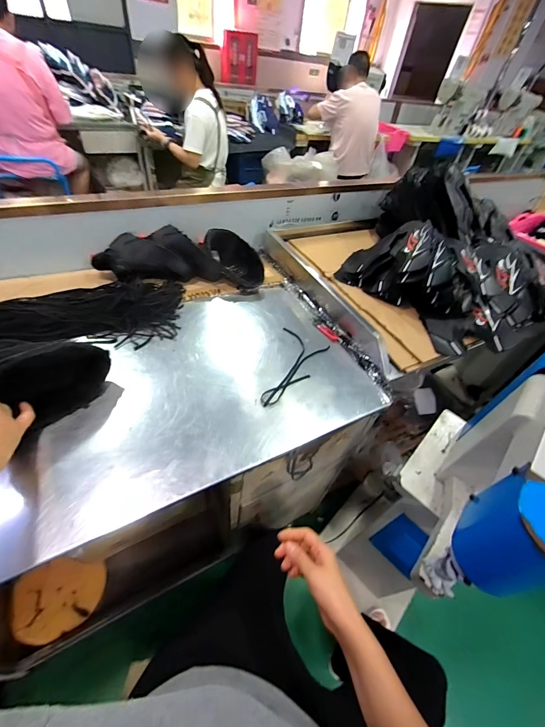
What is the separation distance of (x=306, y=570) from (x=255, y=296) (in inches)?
25.39

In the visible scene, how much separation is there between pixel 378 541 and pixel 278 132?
99.75 inches

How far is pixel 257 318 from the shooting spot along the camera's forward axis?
0.799 m

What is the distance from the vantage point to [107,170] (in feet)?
6.325

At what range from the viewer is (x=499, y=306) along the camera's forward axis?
29.68 inches

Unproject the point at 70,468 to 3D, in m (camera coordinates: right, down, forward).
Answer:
(-0.322, 0.168, 0.492)

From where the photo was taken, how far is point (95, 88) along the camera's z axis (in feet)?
5.858

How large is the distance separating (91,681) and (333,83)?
3178mm

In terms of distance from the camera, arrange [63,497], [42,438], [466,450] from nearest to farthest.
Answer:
1. [63,497]
2. [42,438]
3. [466,450]

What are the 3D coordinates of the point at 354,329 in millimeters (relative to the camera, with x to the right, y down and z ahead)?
(207, -86, 773)

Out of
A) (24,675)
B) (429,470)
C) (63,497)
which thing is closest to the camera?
(63,497)

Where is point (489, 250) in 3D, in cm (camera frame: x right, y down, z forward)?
(62.0, -32.0, 86.4)

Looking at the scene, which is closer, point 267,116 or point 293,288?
point 293,288

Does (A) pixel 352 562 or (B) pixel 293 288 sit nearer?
(B) pixel 293 288

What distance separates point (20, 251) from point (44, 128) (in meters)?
1.166

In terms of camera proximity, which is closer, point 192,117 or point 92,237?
point 92,237

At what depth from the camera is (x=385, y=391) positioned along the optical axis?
0.674 m

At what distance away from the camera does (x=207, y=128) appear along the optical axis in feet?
5.023

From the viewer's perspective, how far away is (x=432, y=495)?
658 millimetres

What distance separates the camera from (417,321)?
792 mm

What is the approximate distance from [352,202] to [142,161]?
4.974ft

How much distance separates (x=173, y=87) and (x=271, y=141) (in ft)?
2.033

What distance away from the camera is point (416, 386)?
3.631 ft
